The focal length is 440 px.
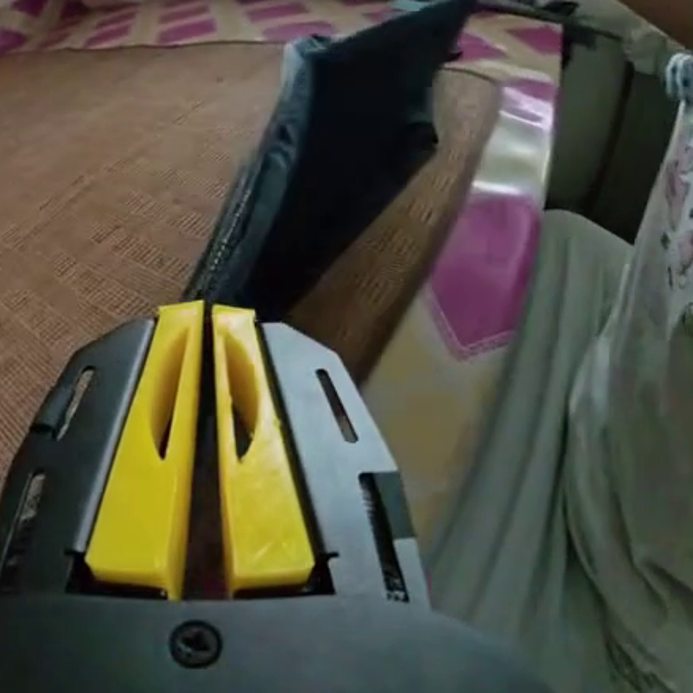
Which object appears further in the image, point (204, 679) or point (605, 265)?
point (605, 265)

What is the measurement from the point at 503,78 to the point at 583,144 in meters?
0.734

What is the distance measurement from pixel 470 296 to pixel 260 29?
996 mm

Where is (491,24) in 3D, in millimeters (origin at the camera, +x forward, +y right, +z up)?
(976, 432, 797)

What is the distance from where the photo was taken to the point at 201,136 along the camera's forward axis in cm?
60.1

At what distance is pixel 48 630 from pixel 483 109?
781 mm

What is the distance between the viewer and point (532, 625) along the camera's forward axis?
15.32 inches

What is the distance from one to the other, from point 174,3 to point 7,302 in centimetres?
156.0

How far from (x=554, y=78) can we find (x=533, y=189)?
445mm

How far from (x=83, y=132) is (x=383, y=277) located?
2.045ft

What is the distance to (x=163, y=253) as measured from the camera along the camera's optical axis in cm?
44.7

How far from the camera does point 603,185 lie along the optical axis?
135.6cm

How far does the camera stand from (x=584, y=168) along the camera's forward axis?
1.363 metres

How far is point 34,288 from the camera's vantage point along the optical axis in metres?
0.412

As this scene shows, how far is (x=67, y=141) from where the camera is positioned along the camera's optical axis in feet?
2.059

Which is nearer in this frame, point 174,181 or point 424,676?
point 424,676

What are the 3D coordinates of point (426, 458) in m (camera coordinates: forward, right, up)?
(0.344, 0.063, -0.084)

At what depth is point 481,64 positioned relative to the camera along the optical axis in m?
0.788

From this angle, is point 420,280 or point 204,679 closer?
point 204,679

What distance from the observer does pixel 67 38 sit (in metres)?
1.185

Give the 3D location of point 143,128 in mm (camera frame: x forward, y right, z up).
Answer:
(630, -321, 362)

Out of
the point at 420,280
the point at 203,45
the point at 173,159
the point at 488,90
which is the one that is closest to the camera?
the point at 420,280

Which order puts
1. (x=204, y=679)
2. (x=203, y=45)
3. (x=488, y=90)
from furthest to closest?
(x=203, y=45)
(x=488, y=90)
(x=204, y=679)
